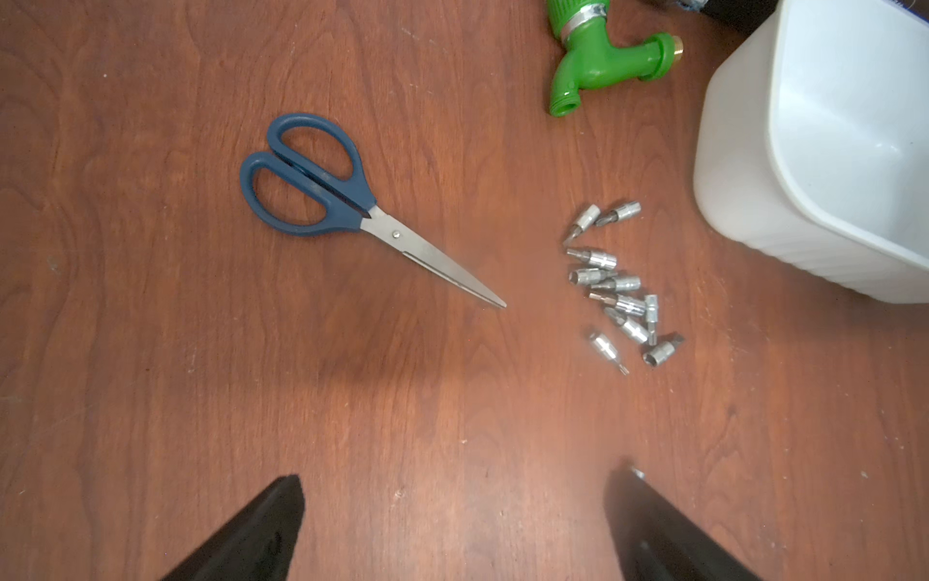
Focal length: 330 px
Q1. is the green tap fitting near (595,65) farther than 50 centimeters from the gripper fingertips, measured straight-line? (yes/no)
A1. No

Q2. Sideways direction to move the gripper toward the white storage box near (811,170)?
A2. Right

Q3. If the camera-carrying gripper advances 53 centimeters, do the fingertips travel past the point even with the white storage box near (811,170)? (yes/no)
A3. Yes

Q4. quick one: in the image, would the white storage box near (811,170) go down or up to get to the green tap fitting near (595,65)?
A4. Up

